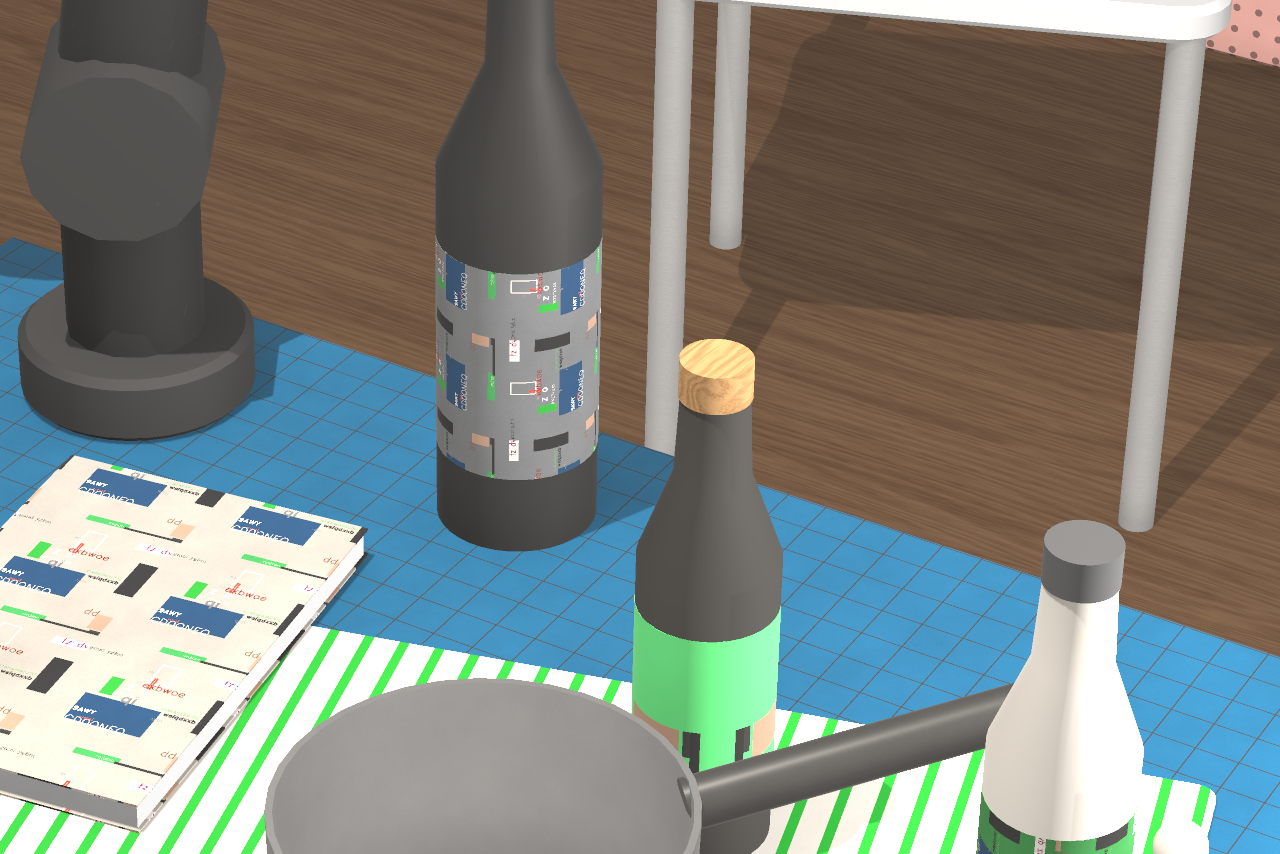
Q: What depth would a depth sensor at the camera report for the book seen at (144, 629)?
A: approx. 181 cm
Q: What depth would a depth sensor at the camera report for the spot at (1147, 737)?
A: approx. 179 cm
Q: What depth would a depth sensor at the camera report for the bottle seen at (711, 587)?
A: approx. 163 cm
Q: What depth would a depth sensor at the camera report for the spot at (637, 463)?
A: approx. 197 cm
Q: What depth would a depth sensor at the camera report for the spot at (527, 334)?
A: approx. 184 cm
